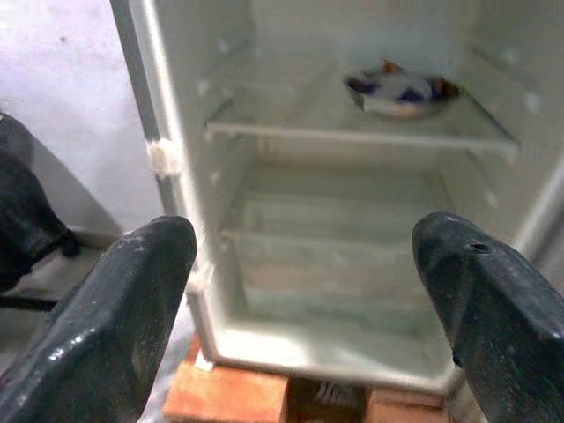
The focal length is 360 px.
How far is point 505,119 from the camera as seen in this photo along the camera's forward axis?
0.431 meters

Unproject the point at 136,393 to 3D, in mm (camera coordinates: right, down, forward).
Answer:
(-28, 34, 68)

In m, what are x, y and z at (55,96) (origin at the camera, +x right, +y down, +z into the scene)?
(-0.549, -0.279, 0.865)

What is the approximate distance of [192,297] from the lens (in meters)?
0.534

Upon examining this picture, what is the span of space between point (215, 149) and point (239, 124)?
0.061 m

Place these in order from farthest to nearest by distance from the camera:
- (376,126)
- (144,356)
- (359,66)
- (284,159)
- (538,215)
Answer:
1. (284,159)
2. (359,66)
3. (376,126)
4. (538,215)
5. (144,356)

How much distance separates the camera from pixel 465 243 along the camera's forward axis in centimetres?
7.8

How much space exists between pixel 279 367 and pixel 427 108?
0.482 m

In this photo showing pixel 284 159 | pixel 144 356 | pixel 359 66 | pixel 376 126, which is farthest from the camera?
pixel 284 159

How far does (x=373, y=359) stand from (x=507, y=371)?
2.017ft

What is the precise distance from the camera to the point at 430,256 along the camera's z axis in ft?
0.296

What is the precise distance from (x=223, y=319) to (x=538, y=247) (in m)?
0.471

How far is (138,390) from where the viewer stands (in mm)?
69

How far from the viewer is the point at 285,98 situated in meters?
0.446

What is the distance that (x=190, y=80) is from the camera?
1.338ft

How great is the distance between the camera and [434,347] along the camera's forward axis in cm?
61.4

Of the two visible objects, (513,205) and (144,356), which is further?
(513,205)

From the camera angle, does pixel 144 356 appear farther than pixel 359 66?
No

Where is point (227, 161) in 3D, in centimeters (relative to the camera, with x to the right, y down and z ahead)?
(-8.6, -7.8, 56.2)

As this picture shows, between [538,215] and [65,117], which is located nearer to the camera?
[538,215]

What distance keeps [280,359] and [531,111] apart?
519mm

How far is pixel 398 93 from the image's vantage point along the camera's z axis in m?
0.458
